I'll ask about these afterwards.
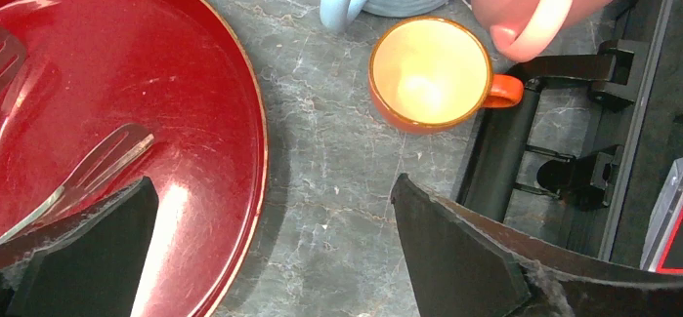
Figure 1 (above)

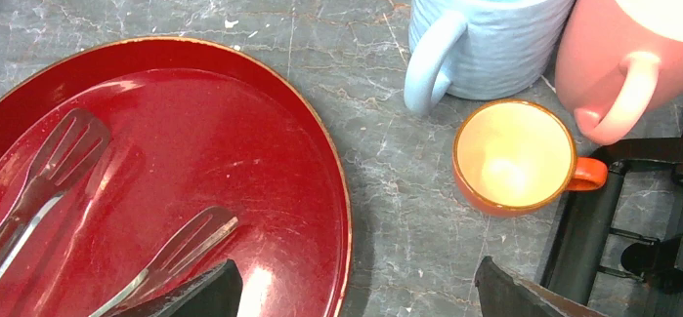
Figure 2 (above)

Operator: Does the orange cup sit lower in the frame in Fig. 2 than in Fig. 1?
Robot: yes
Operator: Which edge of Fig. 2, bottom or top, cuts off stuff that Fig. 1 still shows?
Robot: bottom
